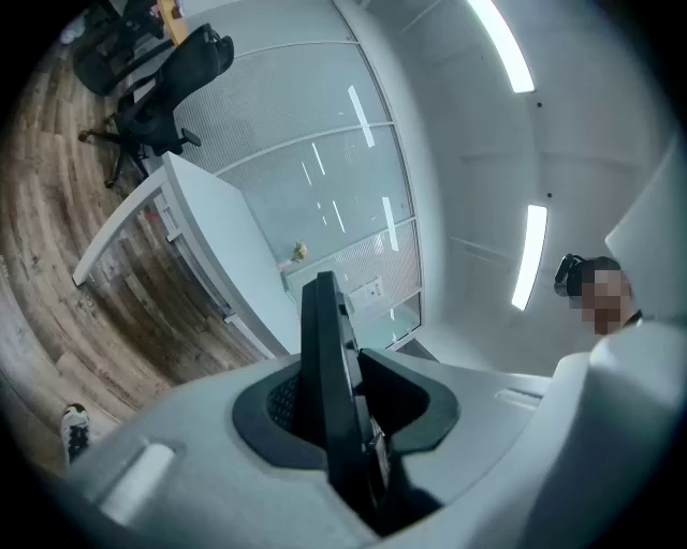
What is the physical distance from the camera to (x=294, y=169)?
1.221 meters

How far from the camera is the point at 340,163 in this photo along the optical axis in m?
1.335

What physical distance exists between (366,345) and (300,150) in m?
2.560

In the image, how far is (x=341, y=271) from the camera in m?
1.732

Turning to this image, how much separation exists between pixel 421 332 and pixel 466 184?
8.540 ft

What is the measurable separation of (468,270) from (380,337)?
1.789 metres

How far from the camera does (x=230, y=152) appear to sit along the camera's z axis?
96.8 cm

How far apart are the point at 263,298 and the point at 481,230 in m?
2.703

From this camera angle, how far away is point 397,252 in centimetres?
191.8

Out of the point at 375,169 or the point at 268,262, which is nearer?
the point at 268,262

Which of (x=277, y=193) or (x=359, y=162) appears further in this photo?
(x=359, y=162)

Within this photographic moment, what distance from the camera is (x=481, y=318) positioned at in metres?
2.285

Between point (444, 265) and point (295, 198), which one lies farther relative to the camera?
point (444, 265)

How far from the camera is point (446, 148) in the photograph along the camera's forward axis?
5.383 ft

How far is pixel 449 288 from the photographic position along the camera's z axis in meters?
2.604

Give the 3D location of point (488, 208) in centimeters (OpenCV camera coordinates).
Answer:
(200.2, -87.8, 170.6)

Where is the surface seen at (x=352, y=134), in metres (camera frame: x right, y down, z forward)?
(0.086, -1.305, 1.262)
